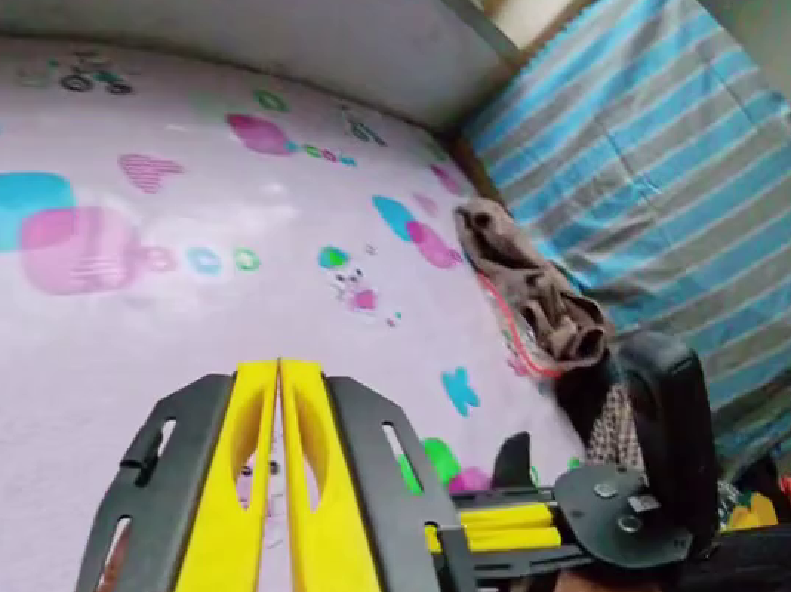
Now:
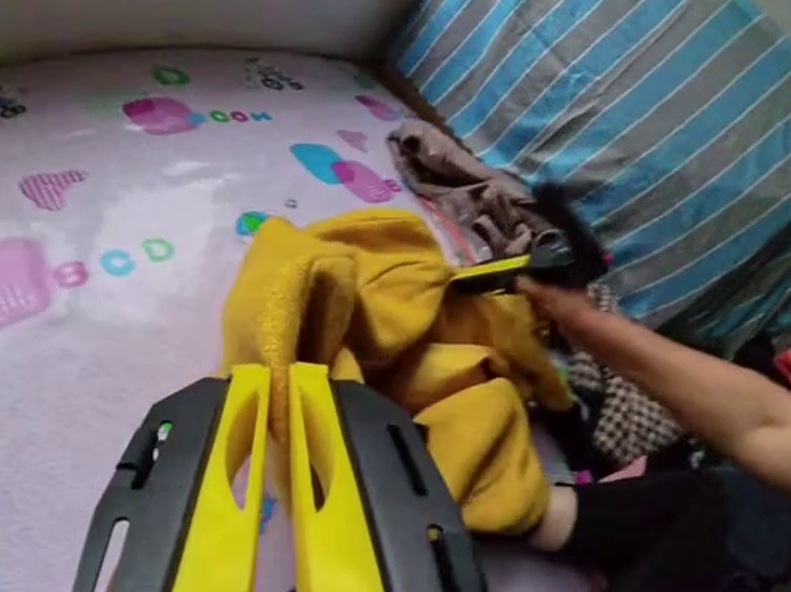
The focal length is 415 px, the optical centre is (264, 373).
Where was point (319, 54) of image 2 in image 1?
[403, 117]
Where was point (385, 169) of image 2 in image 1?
[450, 239]
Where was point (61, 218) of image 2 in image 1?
[154, 202]
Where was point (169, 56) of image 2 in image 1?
[272, 83]
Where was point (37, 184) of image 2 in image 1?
[135, 163]
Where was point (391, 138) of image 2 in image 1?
[459, 211]
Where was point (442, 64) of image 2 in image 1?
[514, 151]
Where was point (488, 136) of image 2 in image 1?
[545, 228]
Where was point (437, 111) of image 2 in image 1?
[501, 195]
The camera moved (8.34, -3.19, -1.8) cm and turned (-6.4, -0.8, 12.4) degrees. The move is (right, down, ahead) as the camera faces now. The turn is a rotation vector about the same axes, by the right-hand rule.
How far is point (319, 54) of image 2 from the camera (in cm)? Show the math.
Same point in image 1: (403, 117)
Lens distortion: too large to triangulate
Depth by eye ≈ 104.5 cm
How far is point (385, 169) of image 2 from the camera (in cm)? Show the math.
Same point in image 1: (450, 239)
Lens distortion: too large to triangulate
Depth by eye ≈ 81.0 cm
